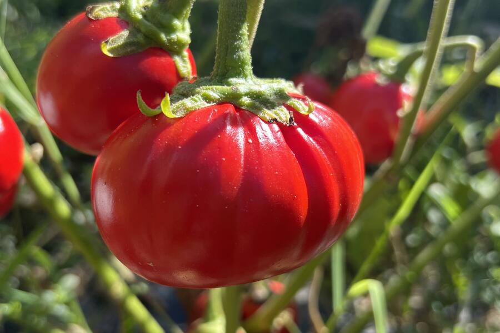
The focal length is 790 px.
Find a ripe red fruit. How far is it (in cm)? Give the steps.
Pixel: (224, 194)
Endpoints: (93, 207), (362, 178)
Apparent span = sqrt((362 - 93)**2 + (207 - 178)**2) = 271 px
Actual span ~ 5.2 cm
Depth = focal length * actual span / apparent span = 790 * 5.2 / 271 = 15.2 cm
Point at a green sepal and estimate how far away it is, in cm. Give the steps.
Pixel: (238, 96)
Endpoints: (139, 101), (311, 101)
Apparent span = 311 - 139 = 172 px
Actual span ~ 3.5 cm
Depth = focal length * actual span / apparent span = 790 * 3.5 / 172 = 16.1 cm
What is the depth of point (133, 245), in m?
0.15
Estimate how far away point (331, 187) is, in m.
0.16
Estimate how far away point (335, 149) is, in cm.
16.1
